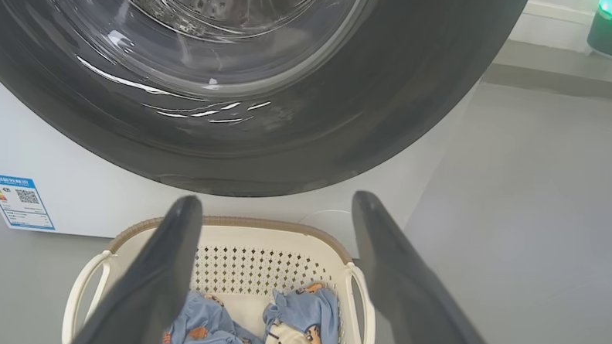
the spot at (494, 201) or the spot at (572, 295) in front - The spot at (572, 295)
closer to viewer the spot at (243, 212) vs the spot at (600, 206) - The spot at (243, 212)
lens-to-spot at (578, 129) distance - 1075 mm
